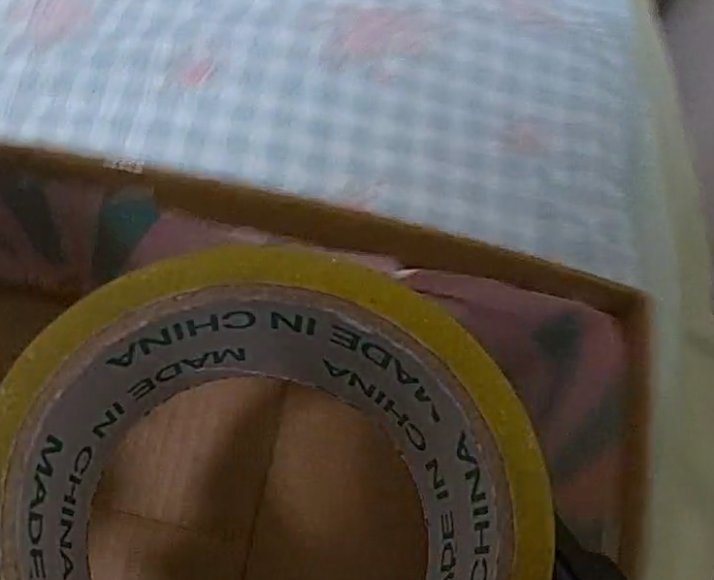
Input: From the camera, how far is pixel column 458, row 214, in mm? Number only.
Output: 265
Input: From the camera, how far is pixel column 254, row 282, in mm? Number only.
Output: 99
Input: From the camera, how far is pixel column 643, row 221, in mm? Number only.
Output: 292
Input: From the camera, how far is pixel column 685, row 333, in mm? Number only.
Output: 285
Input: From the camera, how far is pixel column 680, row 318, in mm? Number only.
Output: 285
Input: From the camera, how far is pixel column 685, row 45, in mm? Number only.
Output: 618
